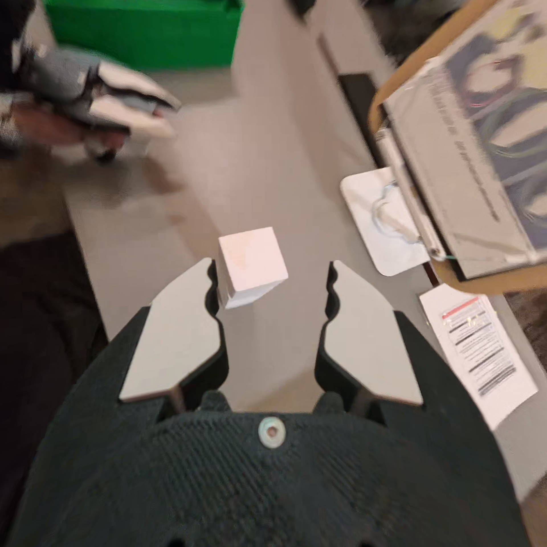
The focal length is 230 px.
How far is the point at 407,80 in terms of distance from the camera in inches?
12.52

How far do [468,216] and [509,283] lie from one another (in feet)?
0.311

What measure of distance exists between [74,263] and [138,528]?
0.483 metres

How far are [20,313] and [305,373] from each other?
0.411m

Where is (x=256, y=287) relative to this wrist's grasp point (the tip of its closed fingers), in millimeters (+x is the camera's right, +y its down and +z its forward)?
(-14, 18, 46)

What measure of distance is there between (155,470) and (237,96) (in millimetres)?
575

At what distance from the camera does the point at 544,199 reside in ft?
0.813

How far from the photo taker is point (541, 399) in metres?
0.486

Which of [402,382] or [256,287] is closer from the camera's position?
[402,382]

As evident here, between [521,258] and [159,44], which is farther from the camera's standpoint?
[159,44]

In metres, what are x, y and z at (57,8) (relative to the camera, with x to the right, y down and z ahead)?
(-0.287, -0.351, 0.304)

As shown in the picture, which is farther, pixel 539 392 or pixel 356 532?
pixel 539 392

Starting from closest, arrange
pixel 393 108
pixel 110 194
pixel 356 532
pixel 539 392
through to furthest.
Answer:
pixel 356 532
pixel 393 108
pixel 110 194
pixel 539 392

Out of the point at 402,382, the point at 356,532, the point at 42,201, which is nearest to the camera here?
the point at 356,532

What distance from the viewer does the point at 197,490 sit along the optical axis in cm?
4.2

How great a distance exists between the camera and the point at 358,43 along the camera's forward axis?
1.906ft

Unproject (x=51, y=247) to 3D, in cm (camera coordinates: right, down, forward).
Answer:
(-38.2, -4.4, 39.6)

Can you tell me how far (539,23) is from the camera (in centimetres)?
23.2

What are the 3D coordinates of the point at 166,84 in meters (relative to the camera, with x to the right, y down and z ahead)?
(-0.199, -0.352, 0.428)

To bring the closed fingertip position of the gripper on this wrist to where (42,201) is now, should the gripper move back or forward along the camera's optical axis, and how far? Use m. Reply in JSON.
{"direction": "forward", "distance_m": 0.838}

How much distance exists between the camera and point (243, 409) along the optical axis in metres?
0.345

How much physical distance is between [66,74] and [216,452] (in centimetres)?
39.8

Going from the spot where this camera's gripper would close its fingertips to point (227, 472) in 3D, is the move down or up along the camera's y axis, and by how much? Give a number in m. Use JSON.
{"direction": "down", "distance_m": 0.046}

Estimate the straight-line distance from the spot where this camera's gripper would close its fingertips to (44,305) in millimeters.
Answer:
402

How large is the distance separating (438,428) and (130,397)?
78 mm

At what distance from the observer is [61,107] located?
0.249m

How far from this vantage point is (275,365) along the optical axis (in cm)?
37.1
